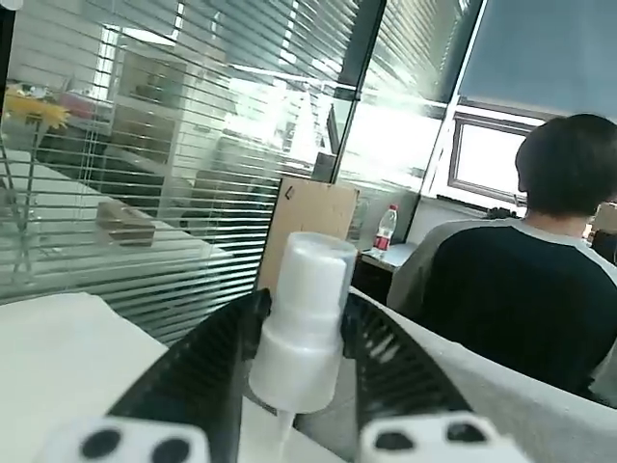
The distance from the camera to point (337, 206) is 118.1 cm.
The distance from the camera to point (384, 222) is 161.5 cm.
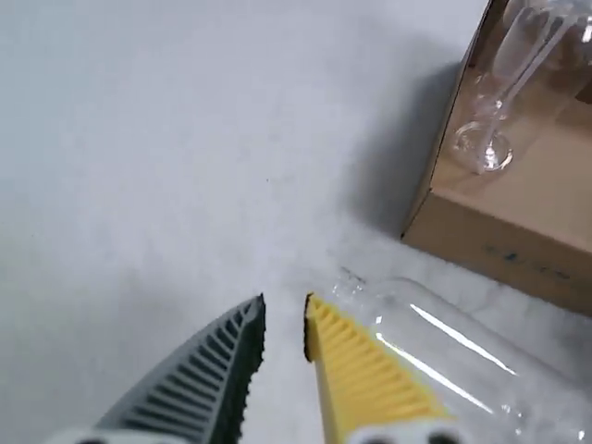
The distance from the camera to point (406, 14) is 30.8 cm.
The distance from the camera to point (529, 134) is 25.1 cm.
